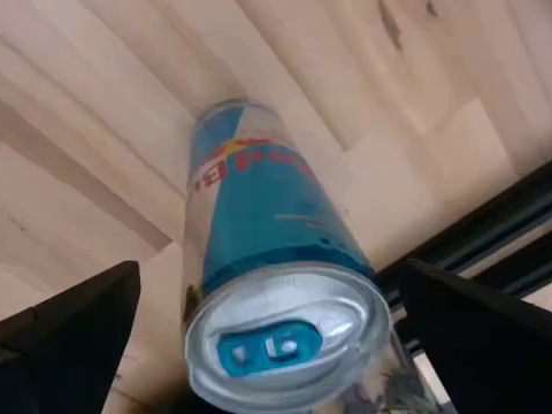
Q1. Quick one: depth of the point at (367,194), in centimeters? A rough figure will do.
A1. 24 cm.

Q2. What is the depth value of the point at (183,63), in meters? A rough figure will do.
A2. 0.18 m.

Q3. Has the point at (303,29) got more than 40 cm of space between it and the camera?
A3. No.

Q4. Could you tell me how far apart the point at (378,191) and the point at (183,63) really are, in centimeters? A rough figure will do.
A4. 14 cm.

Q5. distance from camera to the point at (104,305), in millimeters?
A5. 79 mm.

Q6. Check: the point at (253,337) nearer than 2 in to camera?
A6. No.

